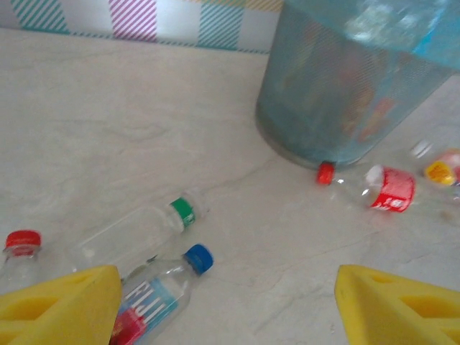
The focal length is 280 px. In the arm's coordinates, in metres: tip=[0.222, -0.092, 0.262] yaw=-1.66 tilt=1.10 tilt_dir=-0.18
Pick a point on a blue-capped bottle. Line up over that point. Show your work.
Blue-capped bottle: pixel (161, 291)
Going straight down, the gripper lands: below the picture
Offset right in the picture ≈ -0.026 m
Offset up in the picture ≈ 0.043 m
Picture right, in the arm's axes = (cos(yaw), sin(yaw)) = (cos(-1.66), sin(-1.66)) = (-0.089, -0.996)
Picture up, in the arm's axes = (-sin(yaw), cos(yaw)) = (0.996, -0.089)
Move = offset right · picture right + offset up · picture up = -0.026 · (-0.089, -0.996) + 0.043 · (0.996, -0.089) = (0.045, 0.022) m
New position = tip + move = (0.222, -0.092) + (0.045, 0.022) = (0.267, -0.070) m
Length of the move = √(0.045² + 0.022²) = 0.050 m
Already lined up (within 0.02 m)? 0.050 ≥ 0.02, so no
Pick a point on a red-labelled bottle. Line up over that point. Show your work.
Red-labelled bottle: pixel (378, 188)
Going straight down, the gripper lands: below the picture
Offset right in the picture ≈ 0.260 m
Offset up in the picture ≈ 0.195 m
Picture right, in the arm's axes = (cos(yaw), sin(yaw)) = (cos(-1.66), sin(-1.66)) = (-0.089, -0.996)
Picture up, in the arm's axes = (-sin(yaw), cos(yaw)) = (0.996, -0.089)
Move = offset right · picture right + offset up · picture up = 0.260 · (-0.089, -0.996) + 0.195 · (0.996, -0.089) = (0.171, -0.276) m
New position = tip + move = (0.222, -0.092) + (0.171, -0.276) = (0.393, -0.368) m
Length of the move = √(0.171² + (-0.276)²) = 0.325 m
Already lined up (within 0.02 m)? 0.325 ≥ 0.02, so no
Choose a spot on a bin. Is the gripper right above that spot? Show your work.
Bin: pixel (316, 108)
Going straight down, the gripper lands: below the picture
Offset right in the picture ≈ 0.144 m
Offset up in the picture ≈ 0.259 m
Picture right, in the arm's axes = (cos(yaw), sin(yaw)) = (cos(-1.66), sin(-1.66)) = (-0.089, -0.996)
Picture up, in the arm's axes = (-sin(yaw), cos(yaw)) = (0.996, -0.089)
Move = offset right · picture right + offset up · picture up = 0.144 · (-0.089, -0.996) + 0.259 · (0.996, -0.089) = (0.245, -0.166) m
New position = tip + move = (0.222, -0.092) + (0.245, -0.166) = (0.467, -0.258) m
Length of the move = √(0.245² + (-0.166)²) = 0.296 m
Lined up (within 0.02 m)? 0.296 ≥ 0.02, so no
